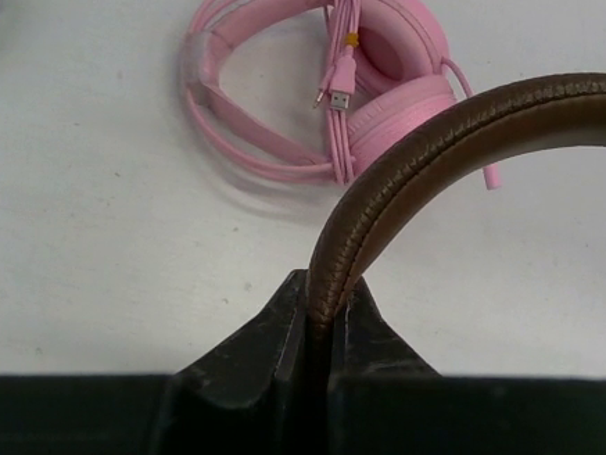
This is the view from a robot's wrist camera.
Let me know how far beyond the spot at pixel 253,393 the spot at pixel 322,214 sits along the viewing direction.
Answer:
~14.9 inches
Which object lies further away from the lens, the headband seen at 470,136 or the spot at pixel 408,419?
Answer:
the headband seen at 470,136
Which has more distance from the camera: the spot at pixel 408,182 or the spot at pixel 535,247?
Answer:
the spot at pixel 535,247
